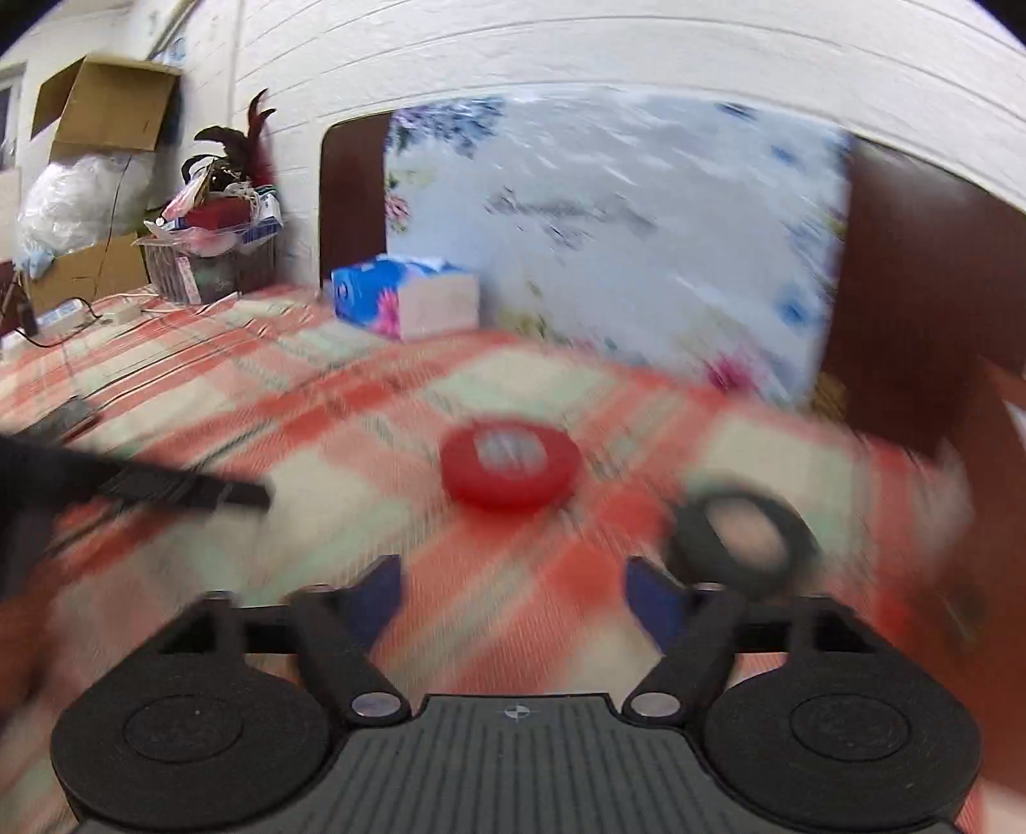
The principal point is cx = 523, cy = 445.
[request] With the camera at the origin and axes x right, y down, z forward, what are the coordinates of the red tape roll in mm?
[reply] (-11, 7, 233)
